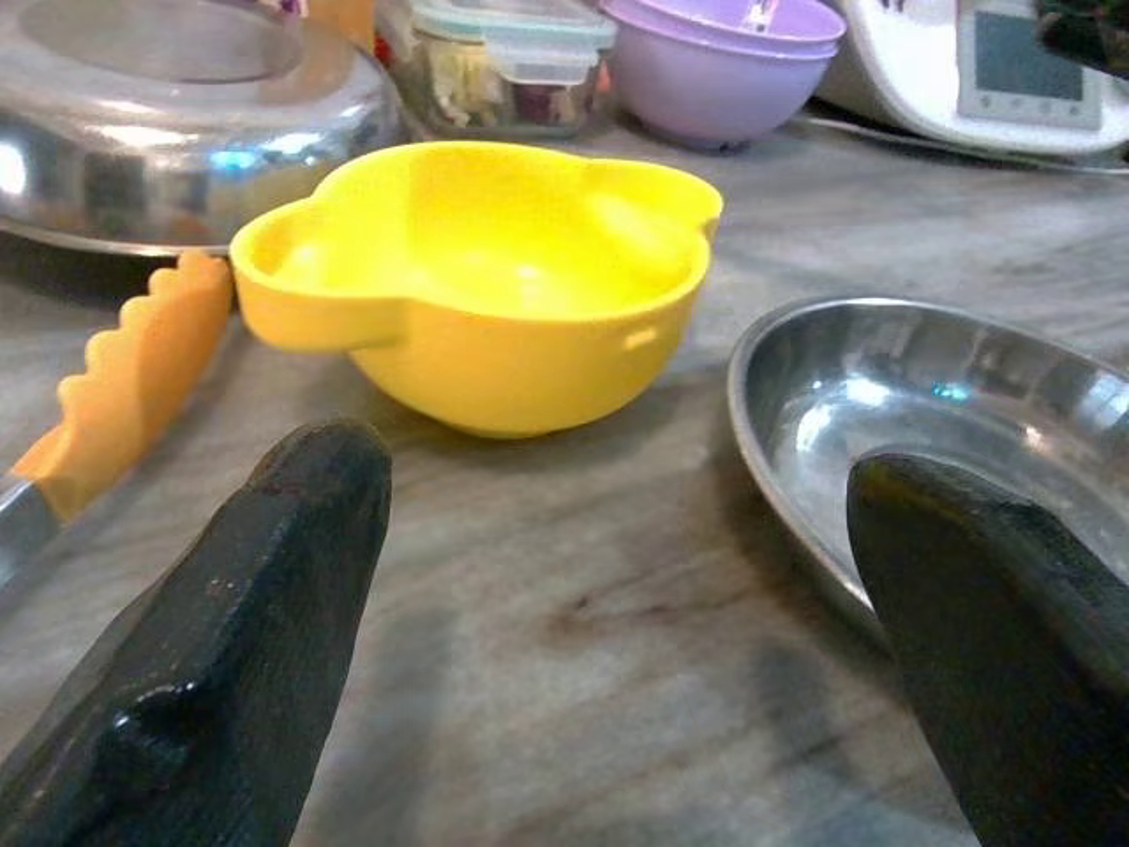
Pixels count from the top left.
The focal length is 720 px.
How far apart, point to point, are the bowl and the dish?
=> 15.0cm
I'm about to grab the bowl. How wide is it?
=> 10.9cm
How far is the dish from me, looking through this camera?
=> 22.2cm
